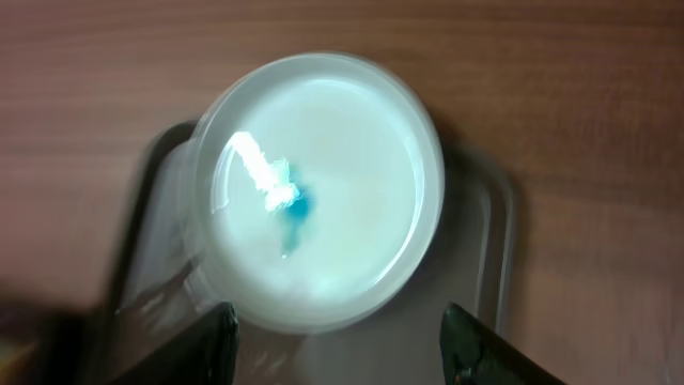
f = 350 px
When the white plate at (x=319, y=111) and the tray at (x=381, y=352) are compared by distance to the fingertips, the closer is the tray.
